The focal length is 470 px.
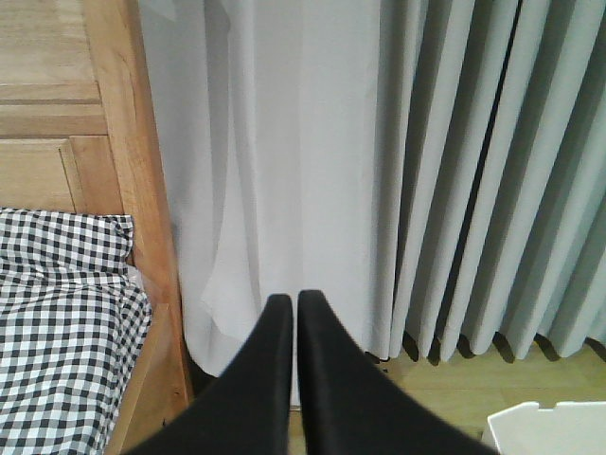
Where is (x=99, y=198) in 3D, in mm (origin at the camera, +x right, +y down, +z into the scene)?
(-339, -17, 826)

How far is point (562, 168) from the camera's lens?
1078 mm

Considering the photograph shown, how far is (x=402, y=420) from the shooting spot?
0.07 meters

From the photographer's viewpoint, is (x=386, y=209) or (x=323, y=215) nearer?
(x=323, y=215)

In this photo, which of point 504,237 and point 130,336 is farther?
point 504,237

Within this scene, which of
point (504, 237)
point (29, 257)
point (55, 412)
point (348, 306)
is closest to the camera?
point (55, 412)

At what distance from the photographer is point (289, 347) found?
0.09 m

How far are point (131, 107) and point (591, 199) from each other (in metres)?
1.02

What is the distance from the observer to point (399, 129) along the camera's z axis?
3.139 feet

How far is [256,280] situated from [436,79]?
20.94 inches

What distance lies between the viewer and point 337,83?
2.768 ft

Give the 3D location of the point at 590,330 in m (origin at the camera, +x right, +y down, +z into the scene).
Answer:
(0.834, 0.343, 1.334)

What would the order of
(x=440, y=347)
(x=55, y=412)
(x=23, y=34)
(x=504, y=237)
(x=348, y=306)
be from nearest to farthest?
(x=55, y=412) < (x=23, y=34) < (x=348, y=306) < (x=504, y=237) < (x=440, y=347)

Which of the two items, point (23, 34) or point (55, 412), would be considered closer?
point (55, 412)

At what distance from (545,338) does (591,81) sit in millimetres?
780

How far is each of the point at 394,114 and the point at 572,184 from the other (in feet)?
1.46

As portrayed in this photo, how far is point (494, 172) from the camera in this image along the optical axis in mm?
1012

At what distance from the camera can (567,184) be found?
1.07m

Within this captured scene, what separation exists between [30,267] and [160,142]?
30.5 centimetres

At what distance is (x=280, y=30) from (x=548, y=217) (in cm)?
78.2

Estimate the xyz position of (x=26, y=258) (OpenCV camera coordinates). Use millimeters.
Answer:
(-441, 83, 781)

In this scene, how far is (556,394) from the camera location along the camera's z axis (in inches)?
48.83

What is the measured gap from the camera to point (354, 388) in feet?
0.25
